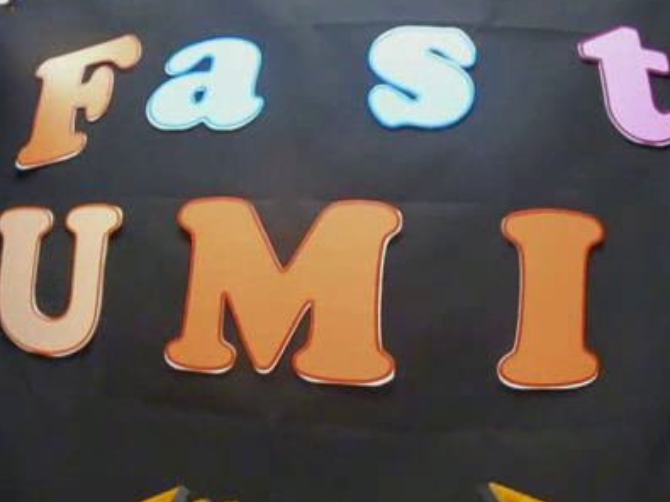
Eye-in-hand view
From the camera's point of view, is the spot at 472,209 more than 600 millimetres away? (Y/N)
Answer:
Y
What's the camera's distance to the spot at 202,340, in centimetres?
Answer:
It's roughly 81.7 centimetres from the lens.
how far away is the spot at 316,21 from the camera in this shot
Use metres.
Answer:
I'd estimate 0.942 metres.
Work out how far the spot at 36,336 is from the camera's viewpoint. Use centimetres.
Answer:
That's 87.1 centimetres.
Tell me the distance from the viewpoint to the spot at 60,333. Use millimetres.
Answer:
Roughly 865 millimetres.
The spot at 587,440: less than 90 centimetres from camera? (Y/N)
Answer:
Y
